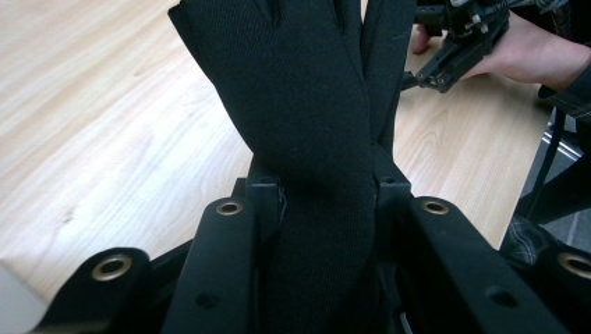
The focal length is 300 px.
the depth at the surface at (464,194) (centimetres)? Approximately 33.2 cm.
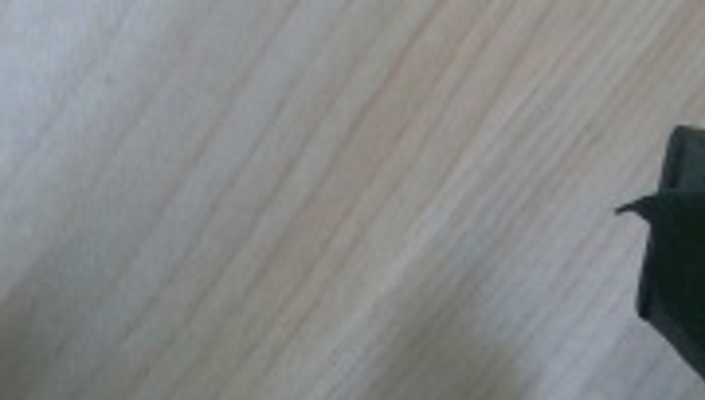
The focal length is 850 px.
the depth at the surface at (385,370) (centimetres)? Approximately 11.7 cm.
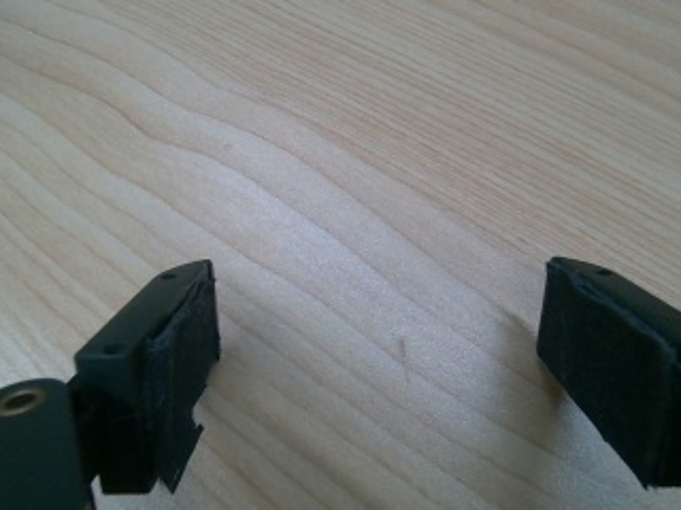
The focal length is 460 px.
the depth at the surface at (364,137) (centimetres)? Approximately 13.6 cm.
